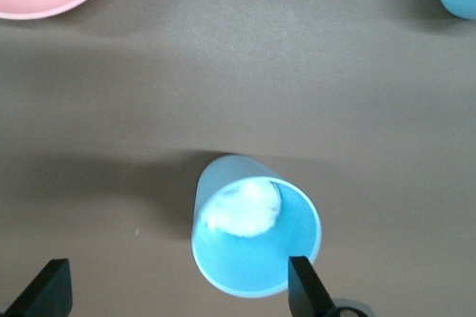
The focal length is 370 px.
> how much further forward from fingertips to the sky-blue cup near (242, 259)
3.2 in
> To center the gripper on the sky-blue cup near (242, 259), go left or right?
right
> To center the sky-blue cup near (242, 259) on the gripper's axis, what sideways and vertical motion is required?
right by 1.4 in and down by 1.5 in
